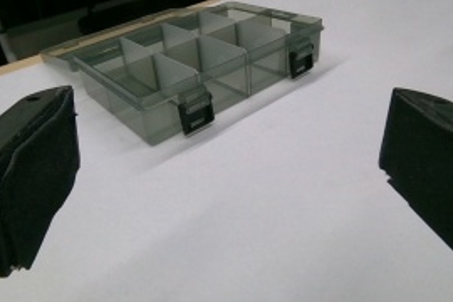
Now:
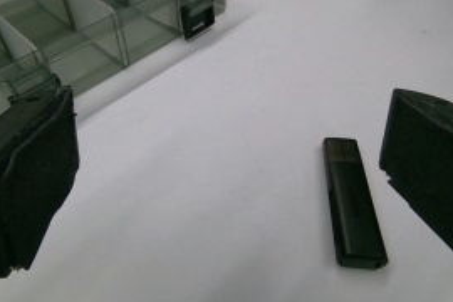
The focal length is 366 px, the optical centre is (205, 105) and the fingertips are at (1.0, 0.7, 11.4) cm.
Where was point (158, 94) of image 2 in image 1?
[277, 113]
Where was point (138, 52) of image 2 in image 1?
[255, 87]
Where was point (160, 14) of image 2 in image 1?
[268, 61]
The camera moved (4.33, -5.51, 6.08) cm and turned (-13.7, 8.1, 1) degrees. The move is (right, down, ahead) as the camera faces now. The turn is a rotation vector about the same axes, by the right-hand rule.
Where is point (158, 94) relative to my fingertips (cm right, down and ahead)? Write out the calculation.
In image 1: (277, 113)
Lens distortion: small
With the camera's turn undone = (277, 113) rotated by (13.7, -8.1, -1) degrees = (225, 24)
Disparity in y = 24 - 94 = -70 px
Pixels from centre = 24 - 105 = -81 px
Depth = (focal length * move down - pixels from centre * move ahead) / disparity = (366 * (-5.51) - (-81) * 6.08) / (-70) = (-2016.66 - (-492.48)) / (-70) = -1524.18 / (-70) = 21.8 cm
Right of the camera = (x - centre x) * depth / focal length = (158 - 205) * 21.8 / 366 = -2.8 cm
Down from the camera = (y - centre y) * depth / focal length = (94 - 105) * 21.8 / 366 = -0.7 cm
From the fingertips = (right, down, depth) - fingertips = (-2.8, -0.7, 21.8) - (1.0, 0.7, 11.4) = (-3.8, -1.4, 10.4) cm
Would the fingertips close on that exact spot? no
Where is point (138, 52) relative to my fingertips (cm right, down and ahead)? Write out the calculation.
In image 1: (255, 87)
Lens distortion: small
With the camera's turn undone = (255, 87) rotated by (13.7, -8.1, -1) degrees = (203, -4)
Disparity in x = 203 - 138 = 65 px
Pixels from centre = 203 - 205 = -2 px
Depth = (focal length * move right - pixels from centre * move ahead) / disparity = (366 * 4.33 - (-2) * 6.08) / 65 = (1584.78 - (-12.16)) / 65 = 1596.94 / 65 = 24.6 cm
Right of the camera = (x - centre x) * depth / focal length = (138 - 205) * 24.6 / 366 = -4.5 cm
Down from the camera = (y - centre y) * depth / focal length = (52 - 105) * 24.6 / 366 = -3.6 cm
From the fingertips = (right, down, depth) - fingertips = (-4.5, -3.6, 24.6) - (1.0, 0.7, 11.4) = (-5.5, -4.3, 13.2) cm
Would the fingertips close on that exact spot? no
